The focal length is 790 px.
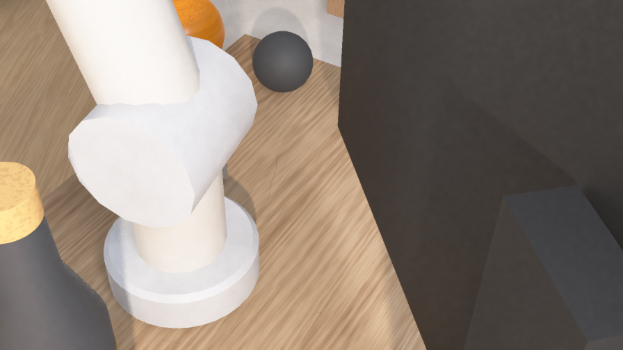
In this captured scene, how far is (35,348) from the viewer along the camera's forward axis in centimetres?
34.5

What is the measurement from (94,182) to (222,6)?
0.428 metres

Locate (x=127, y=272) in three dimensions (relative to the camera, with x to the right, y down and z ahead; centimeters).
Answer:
(-12.5, 6.6, 53.4)

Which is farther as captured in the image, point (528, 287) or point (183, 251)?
point (183, 251)

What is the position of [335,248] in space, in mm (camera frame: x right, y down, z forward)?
(18, 56, 601)

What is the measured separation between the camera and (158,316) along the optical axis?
1.743 ft

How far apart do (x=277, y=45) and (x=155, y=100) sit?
0.280 m

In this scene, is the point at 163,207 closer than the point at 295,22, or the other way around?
the point at 163,207

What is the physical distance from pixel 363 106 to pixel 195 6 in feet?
0.934

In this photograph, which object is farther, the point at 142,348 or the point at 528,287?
the point at 142,348

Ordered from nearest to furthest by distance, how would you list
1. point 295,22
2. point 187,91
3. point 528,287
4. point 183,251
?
point 528,287 < point 187,91 < point 183,251 < point 295,22

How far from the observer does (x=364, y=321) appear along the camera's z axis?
551mm

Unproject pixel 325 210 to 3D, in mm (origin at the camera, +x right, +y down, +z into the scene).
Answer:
(11, 29, 631)

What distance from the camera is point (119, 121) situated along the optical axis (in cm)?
43.3

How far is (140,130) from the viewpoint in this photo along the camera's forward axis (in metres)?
0.431

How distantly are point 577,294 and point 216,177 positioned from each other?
31.9 centimetres

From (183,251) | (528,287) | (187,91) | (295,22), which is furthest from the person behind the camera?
(295,22)

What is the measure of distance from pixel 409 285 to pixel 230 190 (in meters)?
0.236

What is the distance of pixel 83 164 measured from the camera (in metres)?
0.469

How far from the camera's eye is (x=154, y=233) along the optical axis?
51.2 cm

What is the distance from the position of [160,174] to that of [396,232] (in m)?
0.141

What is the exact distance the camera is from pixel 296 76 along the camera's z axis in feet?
2.342

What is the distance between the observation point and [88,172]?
1.549 feet
